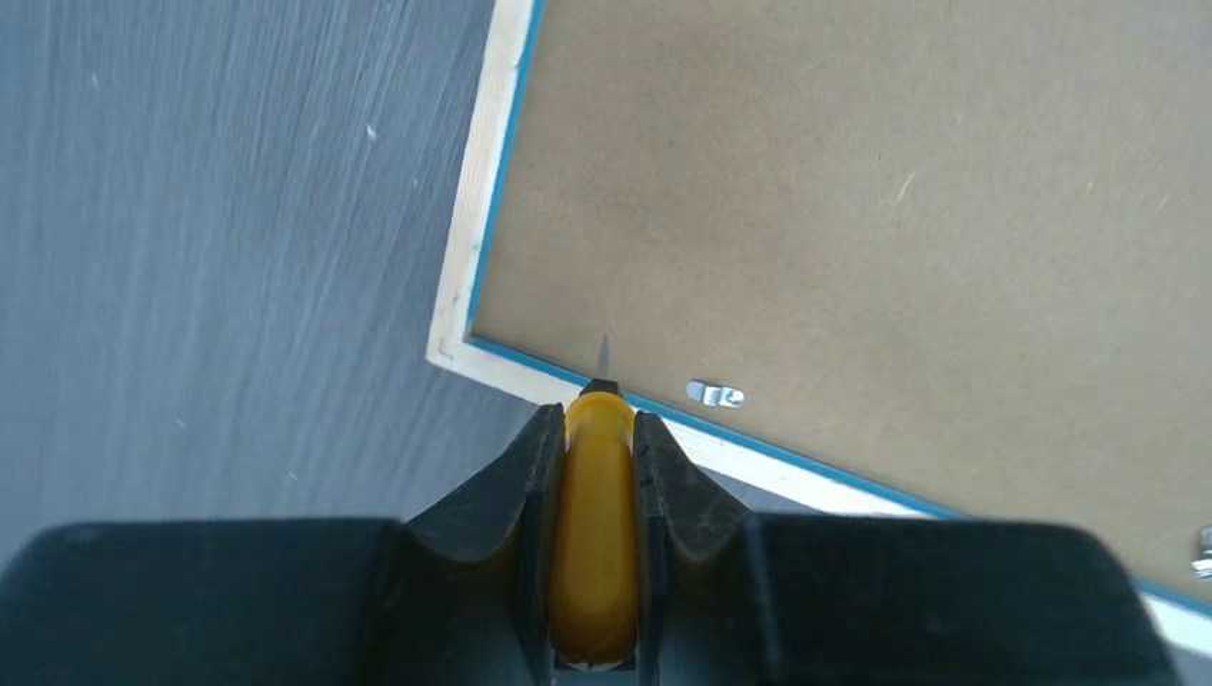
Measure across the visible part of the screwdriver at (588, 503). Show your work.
Actual span ≈ 1.0 cm
Endpoints: (559, 503), (633, 503)
Span in pixels = 633 − 559 = 74 px
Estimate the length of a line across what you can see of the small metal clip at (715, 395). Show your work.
Actual span ≈ 2.3 cm
Endpoints: (687, 390), (743, 400)
Span in pixels = √((743 − 687)² + (400 − 390)²) = 57 px
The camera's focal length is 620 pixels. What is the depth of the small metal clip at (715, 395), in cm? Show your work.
Depth = focal length × actual span ÷ span in pixels = 620 × 2.3 ÷ 57 = 25.0 cm
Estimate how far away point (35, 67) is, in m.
0.290
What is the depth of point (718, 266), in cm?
23.4
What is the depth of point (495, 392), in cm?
28.2
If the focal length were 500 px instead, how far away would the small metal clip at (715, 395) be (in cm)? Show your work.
Depth = focal length × actual span ÷ span in pixels = 500 × 2.3 ÷ 57 = 20.2 cm
